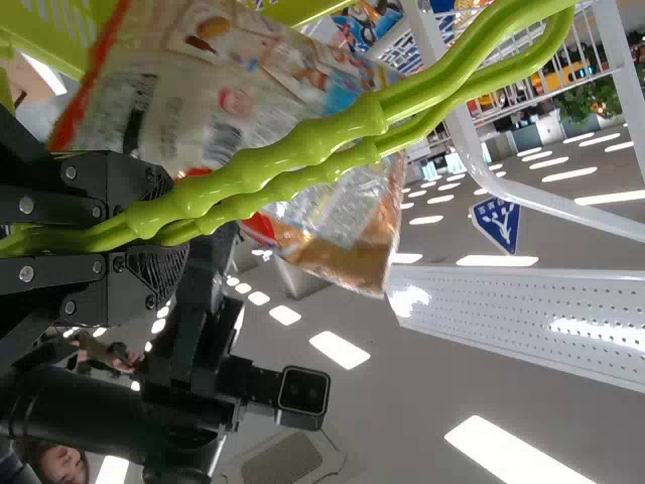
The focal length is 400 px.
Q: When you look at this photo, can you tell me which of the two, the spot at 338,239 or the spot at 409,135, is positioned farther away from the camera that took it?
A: the spot at 338,239
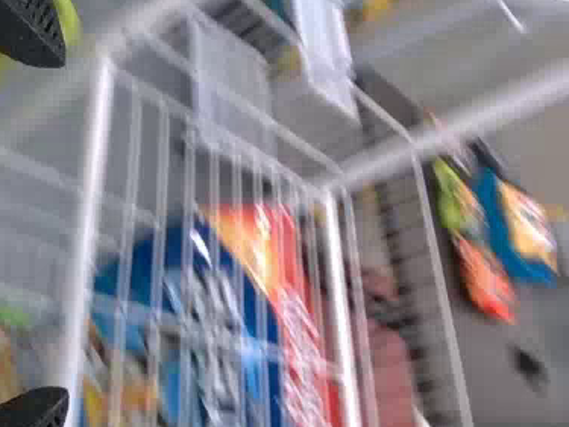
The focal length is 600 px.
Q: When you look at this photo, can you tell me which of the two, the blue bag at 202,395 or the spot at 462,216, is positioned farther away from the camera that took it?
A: the spot at 462,216
